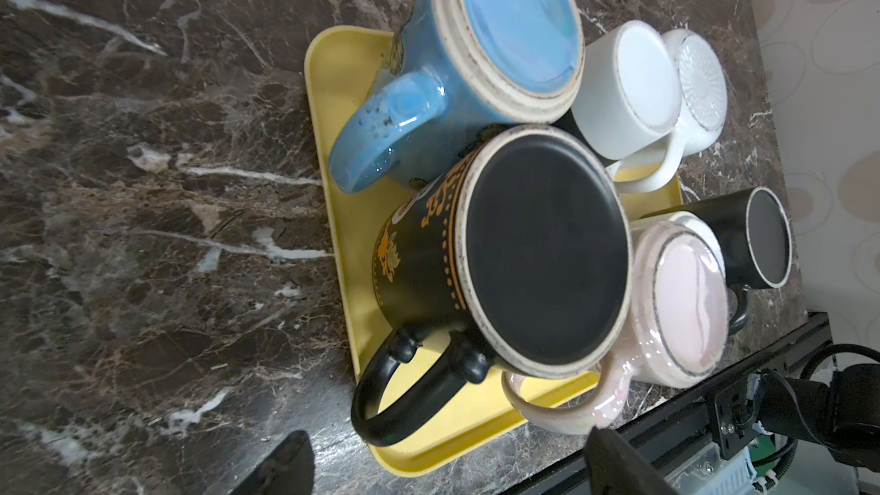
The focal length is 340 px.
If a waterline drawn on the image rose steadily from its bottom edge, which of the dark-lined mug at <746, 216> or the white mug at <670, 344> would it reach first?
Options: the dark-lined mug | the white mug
the white mug
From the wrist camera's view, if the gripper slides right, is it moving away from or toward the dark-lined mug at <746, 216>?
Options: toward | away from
toward
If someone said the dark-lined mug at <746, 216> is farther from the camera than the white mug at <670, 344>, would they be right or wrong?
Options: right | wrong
right
